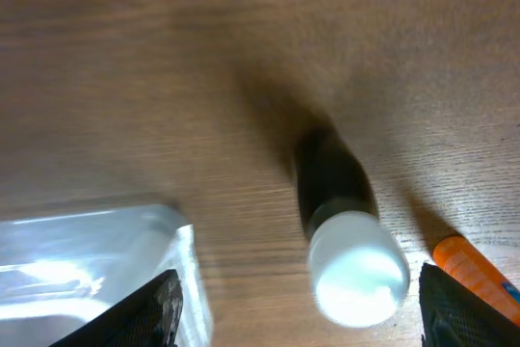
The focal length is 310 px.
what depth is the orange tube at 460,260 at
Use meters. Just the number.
0.195
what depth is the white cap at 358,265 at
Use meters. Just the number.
0.091
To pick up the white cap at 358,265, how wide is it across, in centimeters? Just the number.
2.8
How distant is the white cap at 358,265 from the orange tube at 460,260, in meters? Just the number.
0.139
